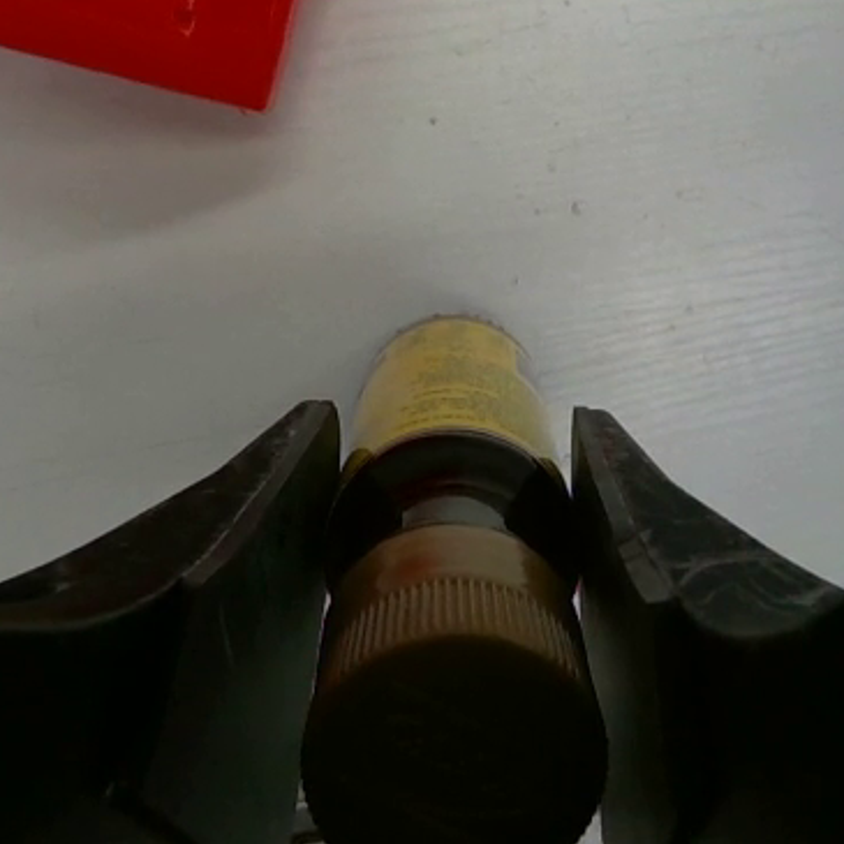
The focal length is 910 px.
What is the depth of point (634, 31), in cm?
22.2
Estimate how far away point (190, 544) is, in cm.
8.8
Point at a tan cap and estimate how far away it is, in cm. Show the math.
Location: (452, 754)
Edge pixels: (315, 698), (593, 698)
Apparent span = 593 - 315 = 278 px
True span ~ 2.6 cm
Distance = focal length * true span / apparent span = 910 * 2.6 / 278 = 8.5 cm
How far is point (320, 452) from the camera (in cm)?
13.1
